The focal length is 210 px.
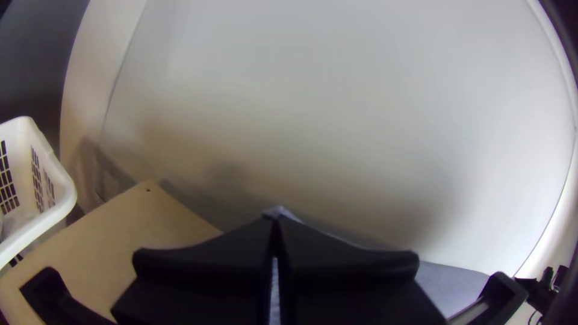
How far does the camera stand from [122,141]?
50.4 centimetres

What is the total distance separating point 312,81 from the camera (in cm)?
35.7

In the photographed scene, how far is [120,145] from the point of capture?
1.676 feet

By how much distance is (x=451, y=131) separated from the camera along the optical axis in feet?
1.04

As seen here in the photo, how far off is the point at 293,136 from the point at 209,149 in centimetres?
18.7

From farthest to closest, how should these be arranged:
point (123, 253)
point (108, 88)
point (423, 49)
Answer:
point (108, 88)
point (423, 49)
point (123, 253)

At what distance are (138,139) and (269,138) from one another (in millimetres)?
377

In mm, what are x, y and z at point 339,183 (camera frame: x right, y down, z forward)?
(132, 34, 404)

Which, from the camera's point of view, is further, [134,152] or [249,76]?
[134,152]

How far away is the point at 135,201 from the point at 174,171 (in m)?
0.19

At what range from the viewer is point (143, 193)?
32.1 cm

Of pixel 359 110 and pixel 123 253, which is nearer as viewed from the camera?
pixel 123 253

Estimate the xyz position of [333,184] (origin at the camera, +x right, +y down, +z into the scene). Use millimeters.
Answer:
(120, 36, 407)

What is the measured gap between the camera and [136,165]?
20.11 inches

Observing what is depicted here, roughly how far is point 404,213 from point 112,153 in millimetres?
847

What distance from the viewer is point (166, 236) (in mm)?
278

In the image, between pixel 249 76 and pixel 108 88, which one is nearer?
pixel 249 76

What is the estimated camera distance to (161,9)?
1.203 feet

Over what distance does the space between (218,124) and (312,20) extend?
287mm

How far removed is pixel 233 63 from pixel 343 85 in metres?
0.22

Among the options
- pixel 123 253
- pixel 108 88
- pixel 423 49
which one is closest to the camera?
pixel 123 253

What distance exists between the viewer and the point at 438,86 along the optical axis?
0.30 meters

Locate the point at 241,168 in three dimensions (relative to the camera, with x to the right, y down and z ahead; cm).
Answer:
(-7.1, 0.4, 43.8)
